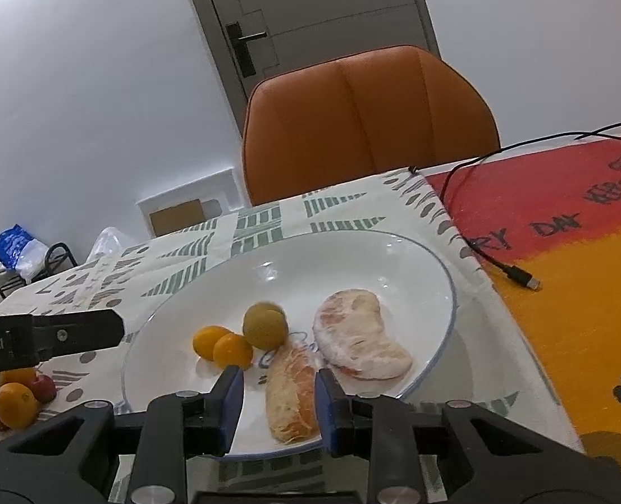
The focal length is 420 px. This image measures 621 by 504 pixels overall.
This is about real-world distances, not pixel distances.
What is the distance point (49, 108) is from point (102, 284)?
1602mm

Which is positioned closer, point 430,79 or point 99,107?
point 430,79

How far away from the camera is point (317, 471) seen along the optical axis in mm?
188

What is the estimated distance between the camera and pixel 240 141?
67.40 inches

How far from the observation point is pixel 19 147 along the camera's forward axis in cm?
163.4

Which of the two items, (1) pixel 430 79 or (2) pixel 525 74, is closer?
(1) pixel 430 79

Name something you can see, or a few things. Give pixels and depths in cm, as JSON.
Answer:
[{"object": "peeled citrus slice", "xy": [292, 399], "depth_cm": 20.5}, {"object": "larger peeled segment", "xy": [358, 335], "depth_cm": 23.6}]

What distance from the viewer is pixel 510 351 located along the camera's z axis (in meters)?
0.199

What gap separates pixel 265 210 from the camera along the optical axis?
0.542m

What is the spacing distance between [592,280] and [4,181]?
2292 millimetres

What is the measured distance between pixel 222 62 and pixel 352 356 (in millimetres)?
1620

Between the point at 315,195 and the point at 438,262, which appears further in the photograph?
the point at 315,195

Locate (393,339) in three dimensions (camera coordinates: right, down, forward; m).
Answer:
(0.049, 0.051, 0.239)

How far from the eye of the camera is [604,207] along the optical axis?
1.077ft

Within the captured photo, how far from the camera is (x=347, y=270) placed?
0.308 meters

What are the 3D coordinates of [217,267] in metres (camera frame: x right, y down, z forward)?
(-0.075, 0.013, 0.334)

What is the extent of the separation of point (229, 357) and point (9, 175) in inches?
82.21

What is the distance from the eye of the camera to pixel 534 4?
2.632ft
